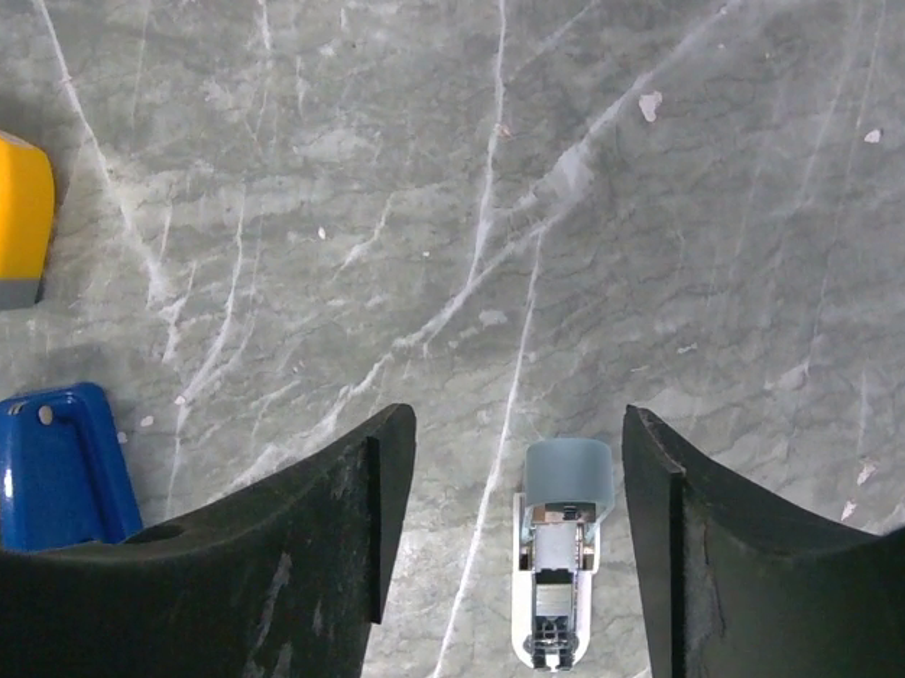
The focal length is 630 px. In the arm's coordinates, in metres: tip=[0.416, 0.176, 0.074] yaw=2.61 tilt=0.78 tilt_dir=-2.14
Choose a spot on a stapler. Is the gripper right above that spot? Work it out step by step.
Stapler: pixel (33, 480)
Spot straight below the gripper: (519, 381)
Gap right in the picture ≈ -0.140 m
Gap up in the picture ≈ -0.023 m
Picture right, in the arm's axes = (cos(yaw), sin(yaw)) = (cos(2.61), sin(2.61)) = (-0.862, 0.507)
Picture up, in the arm's axes = (-sin(yaw), cos(yaw)) = (-0.507, -0.862)
Move = gap right × picture right + gap up × picture up = -0.140 × (-0.862, 0.507) + (-0.023) × (-0.507, -0.862) = (0.132, -0.051) m
Goal = tip + move = (0.416, 0.176) + (0.132, -0.051) = (0.548, 0.125) m
Length of the move = √(0.132² + (-0.051)²) = 0.142 m
Lined up (within 0.02 m)? 0.142 ≥ 0.02, so no
